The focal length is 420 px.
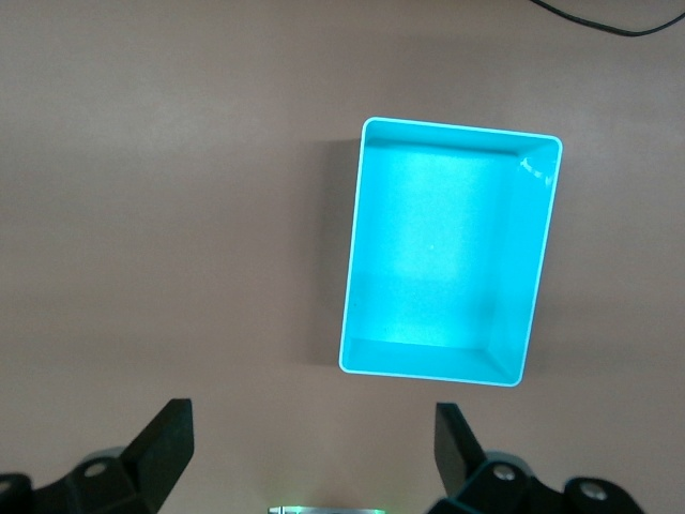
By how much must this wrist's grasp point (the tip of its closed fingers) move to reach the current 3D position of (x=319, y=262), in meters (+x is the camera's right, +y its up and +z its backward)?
(-0.027, 0.054, -0.453)

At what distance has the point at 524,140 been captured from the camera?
51.0cm

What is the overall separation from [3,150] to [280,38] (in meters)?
0.430

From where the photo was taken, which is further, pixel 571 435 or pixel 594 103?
pixel 571 435

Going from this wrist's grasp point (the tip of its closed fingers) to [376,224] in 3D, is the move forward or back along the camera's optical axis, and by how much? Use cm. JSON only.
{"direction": "forward", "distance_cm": 44.5}

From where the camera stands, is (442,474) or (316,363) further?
(316,363)

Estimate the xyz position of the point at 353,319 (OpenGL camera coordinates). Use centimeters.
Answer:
(1.3, -9.3, -63.3)

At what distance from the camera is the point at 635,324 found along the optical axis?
2.077ft

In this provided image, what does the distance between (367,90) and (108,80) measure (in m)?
0.363

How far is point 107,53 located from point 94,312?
376mm

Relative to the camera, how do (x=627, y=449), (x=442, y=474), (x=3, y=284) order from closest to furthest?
(x=442, y=474) < (x=3, y=284) < (x=627, y=449)

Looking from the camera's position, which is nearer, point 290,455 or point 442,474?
point 442,474

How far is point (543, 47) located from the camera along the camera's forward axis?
56.8 cm

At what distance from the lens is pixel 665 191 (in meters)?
0.600

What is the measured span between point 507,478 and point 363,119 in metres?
0.544

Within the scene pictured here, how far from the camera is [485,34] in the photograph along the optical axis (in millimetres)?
566

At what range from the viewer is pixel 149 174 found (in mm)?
596

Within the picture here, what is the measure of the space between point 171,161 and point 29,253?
0.855ft

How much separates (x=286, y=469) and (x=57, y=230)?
0.513 m

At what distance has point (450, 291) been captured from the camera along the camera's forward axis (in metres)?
0.625

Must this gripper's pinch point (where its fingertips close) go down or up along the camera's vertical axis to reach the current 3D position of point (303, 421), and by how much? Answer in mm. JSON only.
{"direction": "down", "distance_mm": 200}

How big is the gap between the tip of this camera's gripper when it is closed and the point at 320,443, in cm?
55.6

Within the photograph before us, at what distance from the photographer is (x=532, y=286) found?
0.534 metres

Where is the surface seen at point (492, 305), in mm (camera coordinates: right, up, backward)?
(225, -71, -628)

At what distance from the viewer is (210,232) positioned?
610 mm

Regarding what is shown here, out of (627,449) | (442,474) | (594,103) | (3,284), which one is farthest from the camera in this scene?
(627,449)

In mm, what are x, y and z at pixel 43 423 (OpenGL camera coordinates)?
(-485, -265, -659)
